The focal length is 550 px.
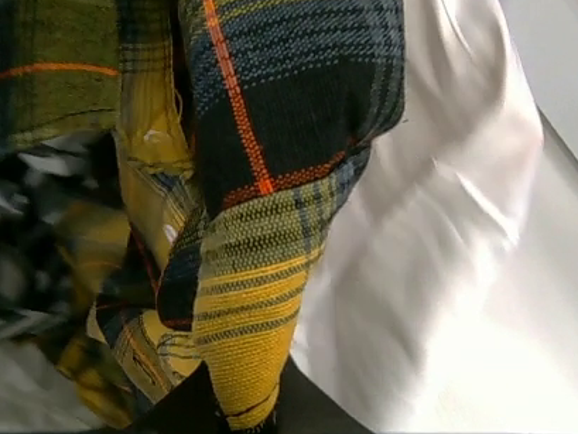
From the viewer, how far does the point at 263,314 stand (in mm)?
86

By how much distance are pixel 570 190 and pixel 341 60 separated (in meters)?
0.709

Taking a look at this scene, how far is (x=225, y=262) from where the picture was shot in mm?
86

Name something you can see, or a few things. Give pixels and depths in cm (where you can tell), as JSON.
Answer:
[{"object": "yellow plaid shirt", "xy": [257, 202], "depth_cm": 8.4}, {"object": "white shirt", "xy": [441, 245]}]

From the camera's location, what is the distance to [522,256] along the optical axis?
2.155ft

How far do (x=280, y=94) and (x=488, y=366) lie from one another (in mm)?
585

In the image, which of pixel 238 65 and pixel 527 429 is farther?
pixel 527 429

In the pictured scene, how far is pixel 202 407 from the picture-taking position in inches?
3.33

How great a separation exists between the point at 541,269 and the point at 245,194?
2.128 ft

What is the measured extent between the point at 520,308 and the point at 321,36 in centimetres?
61.8

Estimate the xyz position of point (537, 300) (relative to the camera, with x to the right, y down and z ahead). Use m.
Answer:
(0.284, 0.096, 0.637)

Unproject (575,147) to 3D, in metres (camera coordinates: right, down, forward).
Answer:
(0.348, -0.083, 0.695)

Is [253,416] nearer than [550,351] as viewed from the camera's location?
Yes

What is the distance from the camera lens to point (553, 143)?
72.7cm

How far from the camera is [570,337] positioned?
626 millimetres

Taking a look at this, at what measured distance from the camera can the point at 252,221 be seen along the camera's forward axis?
0.084m

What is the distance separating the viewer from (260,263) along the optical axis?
85mm
